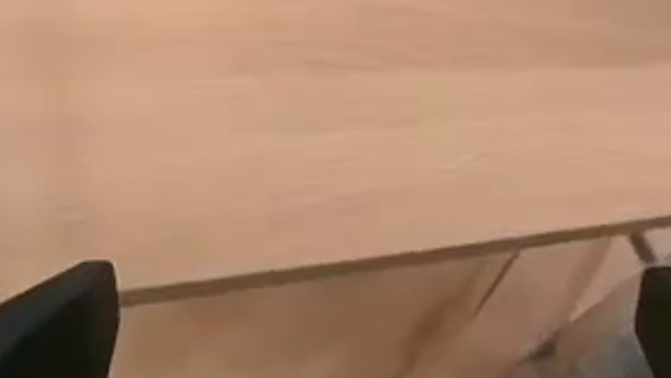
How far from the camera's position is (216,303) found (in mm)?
381

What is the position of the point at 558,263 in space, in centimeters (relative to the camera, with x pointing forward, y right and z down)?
(46.1, 13.2, 4.4)

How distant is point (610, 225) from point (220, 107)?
0.498 feet

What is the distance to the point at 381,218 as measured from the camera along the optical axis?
0.255 meters

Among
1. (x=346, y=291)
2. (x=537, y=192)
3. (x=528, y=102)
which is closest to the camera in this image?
(x=537, y=192)

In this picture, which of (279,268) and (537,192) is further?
(537,192)

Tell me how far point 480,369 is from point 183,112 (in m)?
0.233

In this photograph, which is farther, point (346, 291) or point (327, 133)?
point (346, 291)

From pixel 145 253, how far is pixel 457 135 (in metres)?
0.128

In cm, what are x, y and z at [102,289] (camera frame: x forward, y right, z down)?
(10.1, -3.1, 1.3)

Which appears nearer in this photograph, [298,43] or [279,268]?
[279,268]

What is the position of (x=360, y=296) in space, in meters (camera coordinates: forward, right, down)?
(0.408, 0.013, 0.056)

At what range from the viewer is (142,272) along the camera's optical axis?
0.217 meters

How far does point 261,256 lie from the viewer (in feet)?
0.762

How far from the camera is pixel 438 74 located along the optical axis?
0.309 meters

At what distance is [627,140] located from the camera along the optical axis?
32.0 cm

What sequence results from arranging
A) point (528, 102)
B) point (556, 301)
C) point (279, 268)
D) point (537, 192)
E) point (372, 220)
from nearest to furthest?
point (279, 268)
point (372, 220)
point (537, 192)
point (528, 102)
point (556, 301)

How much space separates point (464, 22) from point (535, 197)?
0.092m

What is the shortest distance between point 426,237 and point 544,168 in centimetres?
6.5

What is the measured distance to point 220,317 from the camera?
0.378 meters

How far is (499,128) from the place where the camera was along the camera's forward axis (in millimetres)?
299

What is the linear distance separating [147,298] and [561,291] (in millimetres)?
297

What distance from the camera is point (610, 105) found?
13.01 inches
